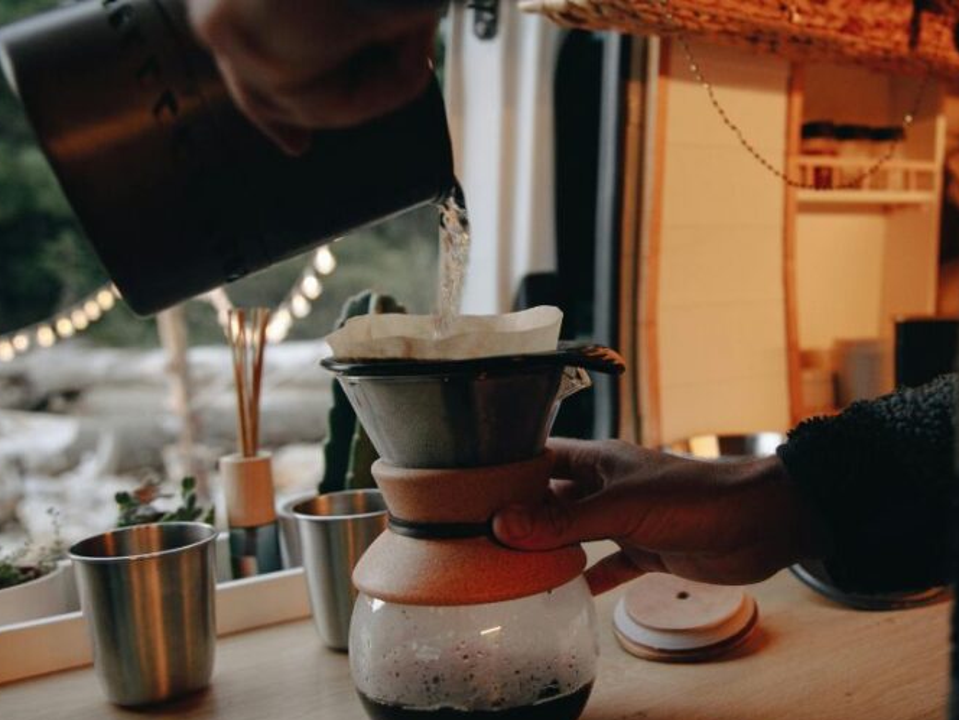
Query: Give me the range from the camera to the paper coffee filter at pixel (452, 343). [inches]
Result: 21.0 in
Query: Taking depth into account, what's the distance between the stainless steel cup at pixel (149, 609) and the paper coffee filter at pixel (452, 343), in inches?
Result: 10.0 in
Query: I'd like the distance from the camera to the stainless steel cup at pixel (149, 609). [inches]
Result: 24.7 in
